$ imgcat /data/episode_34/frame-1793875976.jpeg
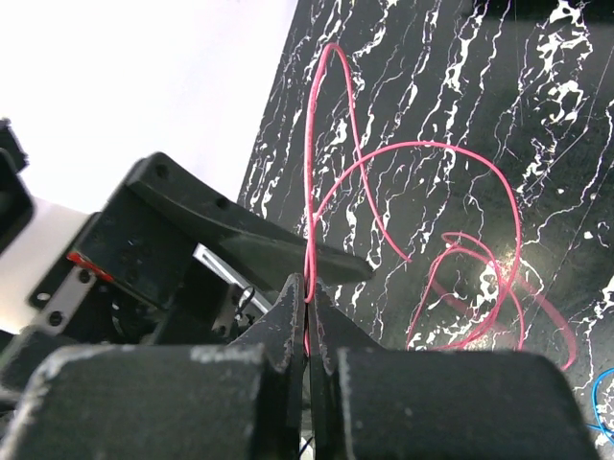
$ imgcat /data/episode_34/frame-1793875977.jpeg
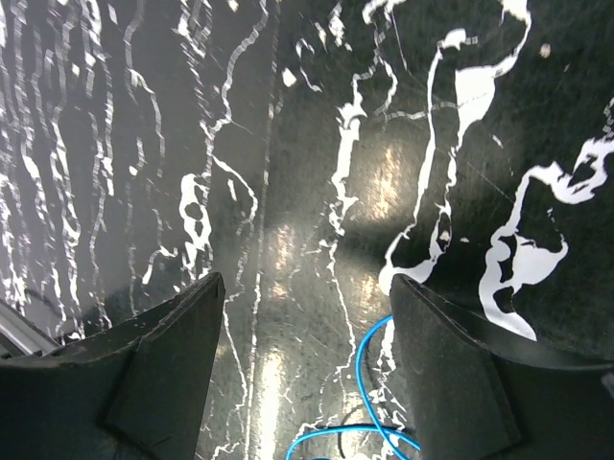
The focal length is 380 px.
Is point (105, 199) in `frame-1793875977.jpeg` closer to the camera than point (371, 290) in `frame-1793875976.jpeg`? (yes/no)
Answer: Yes.
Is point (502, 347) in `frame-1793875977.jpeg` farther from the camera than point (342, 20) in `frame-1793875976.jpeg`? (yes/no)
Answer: No.
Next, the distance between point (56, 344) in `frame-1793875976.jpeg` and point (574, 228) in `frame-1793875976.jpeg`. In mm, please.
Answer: 405 mm.
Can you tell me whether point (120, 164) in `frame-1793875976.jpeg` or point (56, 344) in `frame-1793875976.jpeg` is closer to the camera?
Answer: Point (56, 344) in `frame-1793875976.jpeg`.
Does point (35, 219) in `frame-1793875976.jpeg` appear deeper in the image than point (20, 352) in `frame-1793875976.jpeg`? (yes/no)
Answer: Yes.
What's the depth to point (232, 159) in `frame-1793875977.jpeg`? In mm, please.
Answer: 196 mm.
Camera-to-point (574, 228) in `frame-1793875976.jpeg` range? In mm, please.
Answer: 350 mm.
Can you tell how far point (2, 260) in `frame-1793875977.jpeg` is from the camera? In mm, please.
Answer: 419 mm.
